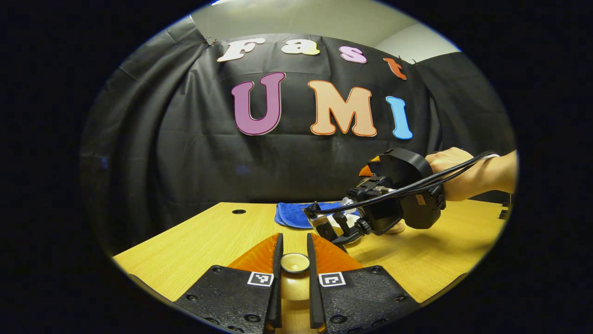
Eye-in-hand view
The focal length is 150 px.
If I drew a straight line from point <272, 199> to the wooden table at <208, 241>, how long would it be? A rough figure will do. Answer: 400 millimeters
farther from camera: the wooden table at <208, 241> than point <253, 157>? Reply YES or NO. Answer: NO
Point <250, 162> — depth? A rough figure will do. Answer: 613 millimeters
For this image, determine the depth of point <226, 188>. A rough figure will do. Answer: 611 millimeters
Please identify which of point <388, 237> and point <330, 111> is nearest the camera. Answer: Point <388, 237>
